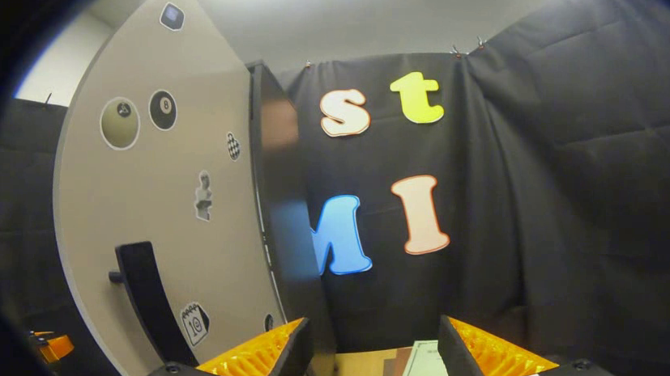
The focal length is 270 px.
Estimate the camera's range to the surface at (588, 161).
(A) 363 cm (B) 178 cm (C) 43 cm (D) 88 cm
C
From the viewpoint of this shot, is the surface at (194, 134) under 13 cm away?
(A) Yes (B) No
B
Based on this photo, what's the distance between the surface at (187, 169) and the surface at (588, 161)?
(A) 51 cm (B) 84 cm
B
